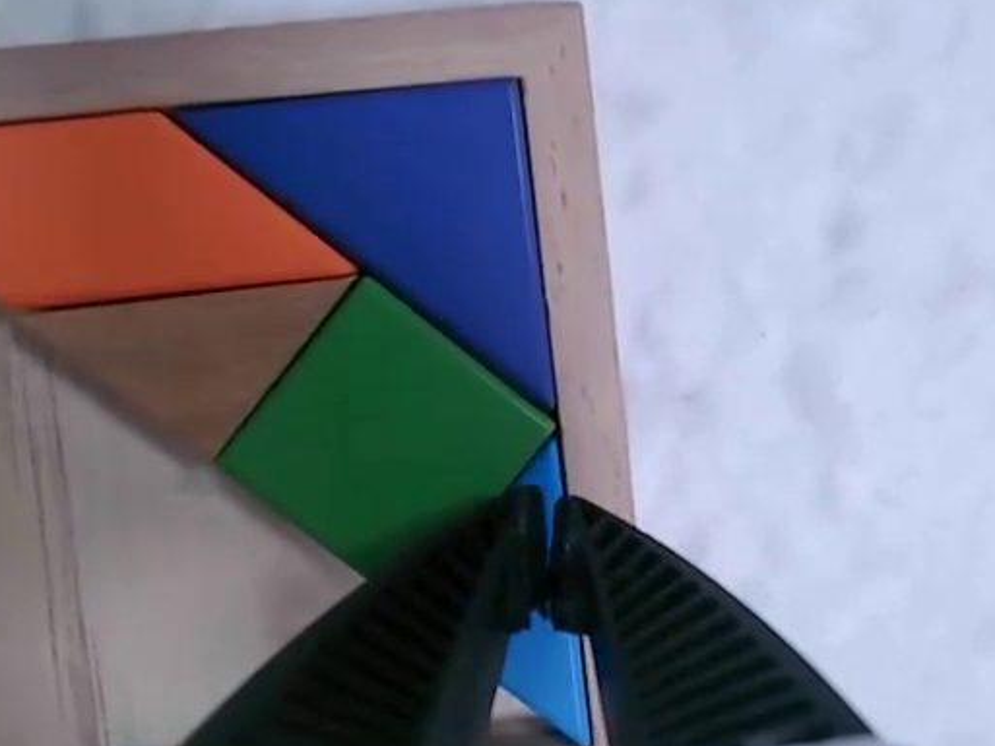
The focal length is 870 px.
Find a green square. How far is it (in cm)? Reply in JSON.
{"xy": [383, 419], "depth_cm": 13.2}
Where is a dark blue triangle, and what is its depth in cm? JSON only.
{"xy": [412, 198], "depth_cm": 12.8}
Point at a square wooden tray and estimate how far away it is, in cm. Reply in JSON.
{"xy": [563, 157], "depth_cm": 13.0}
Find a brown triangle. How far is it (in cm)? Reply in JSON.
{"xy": [196, 363], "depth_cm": 12.9}
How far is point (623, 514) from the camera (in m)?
0.138
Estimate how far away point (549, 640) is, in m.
0.132
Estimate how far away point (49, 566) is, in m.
0.137
